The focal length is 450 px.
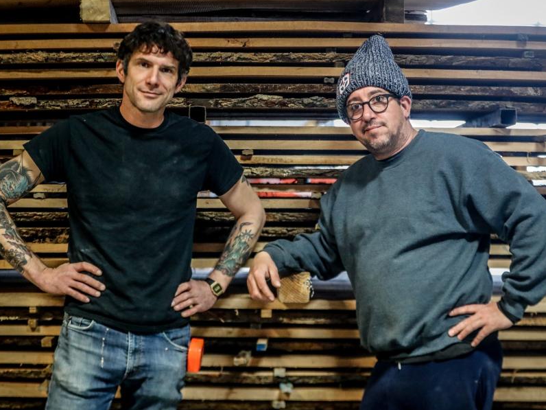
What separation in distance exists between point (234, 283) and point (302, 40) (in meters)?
1.71

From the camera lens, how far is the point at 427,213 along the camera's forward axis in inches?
79.0

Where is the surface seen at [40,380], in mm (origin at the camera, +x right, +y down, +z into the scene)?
(-1641, 1242, 3219)

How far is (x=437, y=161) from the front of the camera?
2047mm

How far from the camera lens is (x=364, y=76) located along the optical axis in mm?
2163

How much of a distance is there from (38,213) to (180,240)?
4.61ft

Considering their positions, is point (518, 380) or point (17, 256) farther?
point (518, 380)

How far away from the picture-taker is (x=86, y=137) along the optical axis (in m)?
2.19

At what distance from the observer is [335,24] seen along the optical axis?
3.02 meters

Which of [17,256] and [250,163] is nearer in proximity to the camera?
[17,256]

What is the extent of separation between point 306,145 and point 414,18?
134 centimetres

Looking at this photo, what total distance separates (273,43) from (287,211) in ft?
3.71

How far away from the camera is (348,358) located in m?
3.12

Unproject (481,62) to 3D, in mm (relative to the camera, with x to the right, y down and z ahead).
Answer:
(1410, -961, 3042)

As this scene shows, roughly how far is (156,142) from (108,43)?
4.01 ft

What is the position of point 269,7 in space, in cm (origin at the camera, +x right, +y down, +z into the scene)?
(-2, -142, 325)

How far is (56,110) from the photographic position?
3031 millimetres

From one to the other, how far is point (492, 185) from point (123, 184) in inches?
65.2

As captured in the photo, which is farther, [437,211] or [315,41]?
[315,41]

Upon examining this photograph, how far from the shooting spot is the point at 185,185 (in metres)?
2.23

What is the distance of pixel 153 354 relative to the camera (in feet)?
7.07
